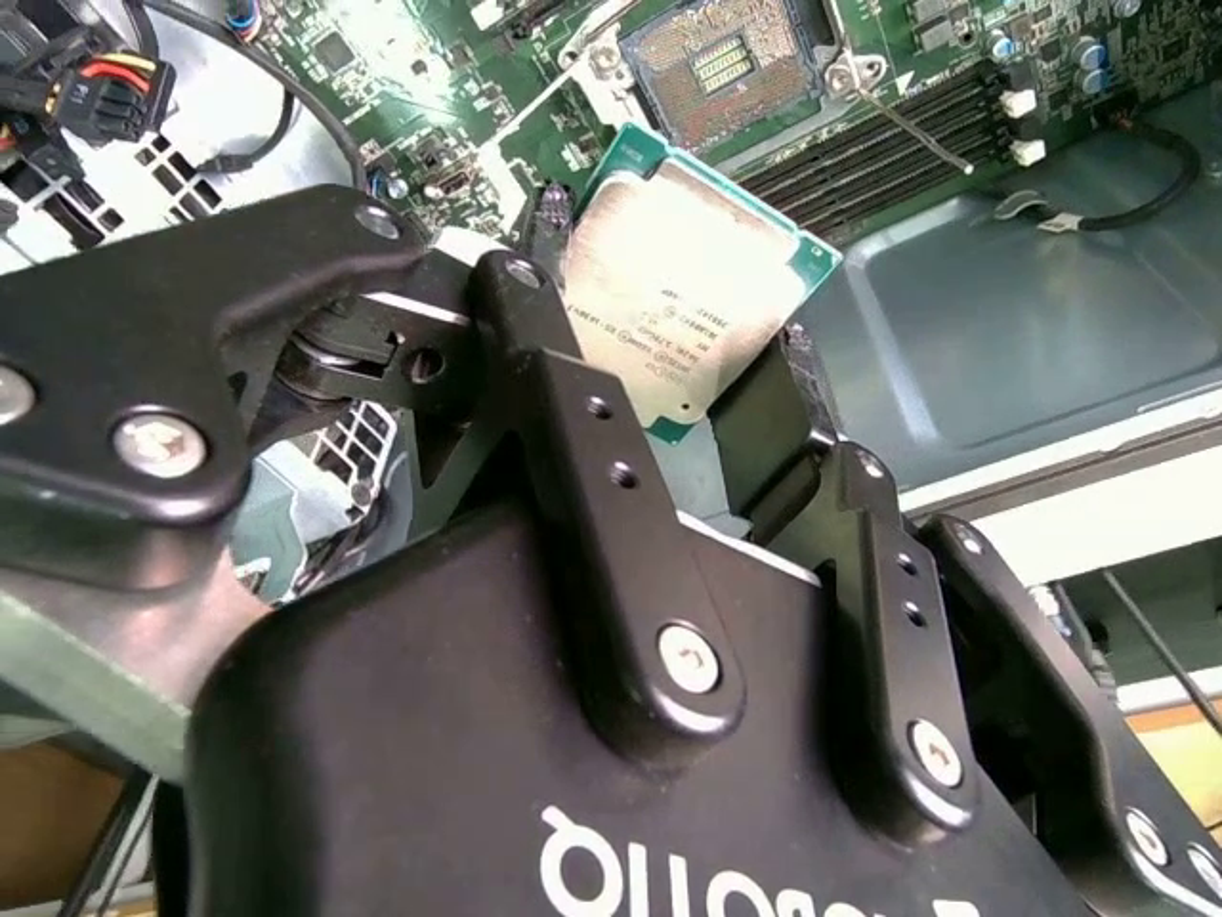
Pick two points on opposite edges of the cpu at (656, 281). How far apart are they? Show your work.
Physical size ≈ 4.5 cm
Endpoints: (573, 227), (760, 350)
Apparent size = √((760 − 573)² + (350 − 227)²) = 224 px
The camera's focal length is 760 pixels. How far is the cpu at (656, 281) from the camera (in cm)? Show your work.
Distance from the camera = focal length × physical size / apparent size = 760 × 4.5 / 224 = 15.3 cm
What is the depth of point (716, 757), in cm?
7.0
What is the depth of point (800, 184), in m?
0.30
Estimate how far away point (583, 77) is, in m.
0.27
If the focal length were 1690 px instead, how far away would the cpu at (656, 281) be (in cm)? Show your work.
Distance from the camera = focal length × physical size / apparent size = 1690 × 4.5 / 224 = 34.0 cm
